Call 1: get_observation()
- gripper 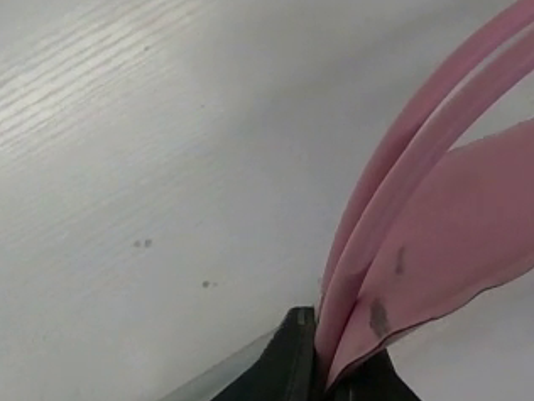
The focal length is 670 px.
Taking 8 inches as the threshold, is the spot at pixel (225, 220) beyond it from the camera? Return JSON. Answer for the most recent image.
{"answer": true}
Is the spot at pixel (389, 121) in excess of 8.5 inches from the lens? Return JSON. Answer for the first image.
{"answer": true}
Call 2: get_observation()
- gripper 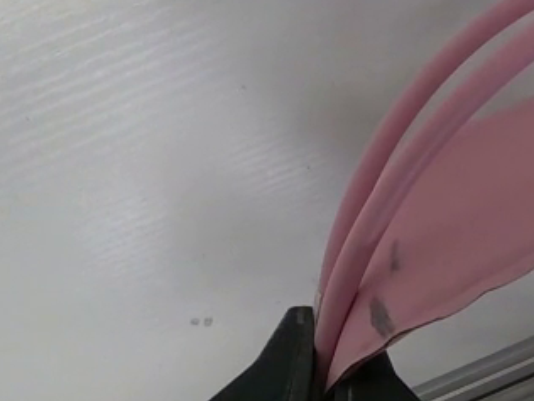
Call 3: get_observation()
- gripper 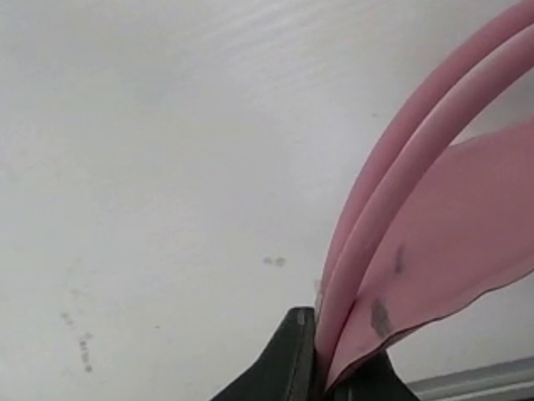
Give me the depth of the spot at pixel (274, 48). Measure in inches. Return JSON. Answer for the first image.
{"answer_in": 13.7}
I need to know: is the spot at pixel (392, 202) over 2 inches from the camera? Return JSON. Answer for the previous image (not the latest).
{"answer": true}
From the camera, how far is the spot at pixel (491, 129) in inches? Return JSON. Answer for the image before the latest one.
{"answer_in": 4.6}
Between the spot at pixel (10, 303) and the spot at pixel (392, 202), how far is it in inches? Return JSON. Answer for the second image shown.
{"answer_in": 7.9}
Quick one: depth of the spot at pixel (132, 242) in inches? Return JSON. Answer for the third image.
{"answer_in": 11.7}
